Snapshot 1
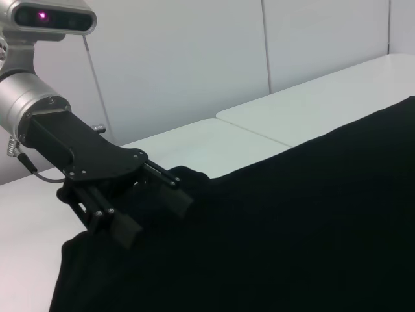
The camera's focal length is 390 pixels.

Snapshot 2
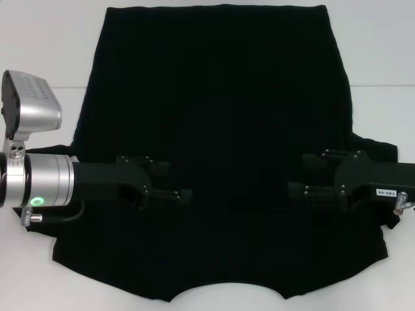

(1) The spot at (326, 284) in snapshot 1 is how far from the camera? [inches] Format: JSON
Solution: {"result_in": 13.9}
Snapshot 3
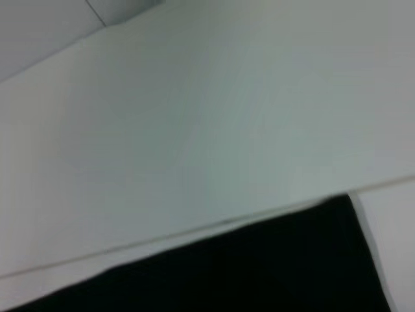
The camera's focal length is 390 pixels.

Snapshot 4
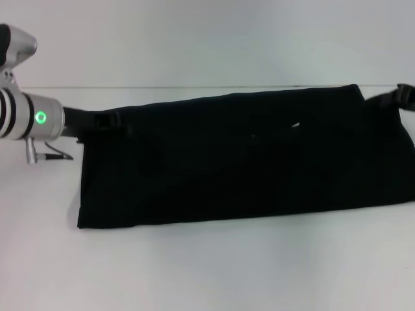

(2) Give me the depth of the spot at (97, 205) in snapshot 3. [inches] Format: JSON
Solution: {"result_in": 19.1}
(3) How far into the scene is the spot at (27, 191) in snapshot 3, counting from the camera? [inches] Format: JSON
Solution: {"result_in": 23.3}
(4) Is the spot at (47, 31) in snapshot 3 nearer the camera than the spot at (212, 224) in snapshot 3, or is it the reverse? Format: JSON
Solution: {"result": "spot at (212, 224) in snapshot 3"}
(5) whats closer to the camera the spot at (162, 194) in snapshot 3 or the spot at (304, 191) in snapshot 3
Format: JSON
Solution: {"result": "spot at (304, 191) in snapshot 3"}
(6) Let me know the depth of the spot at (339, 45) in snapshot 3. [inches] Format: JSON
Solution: {"result_in": 18.1}
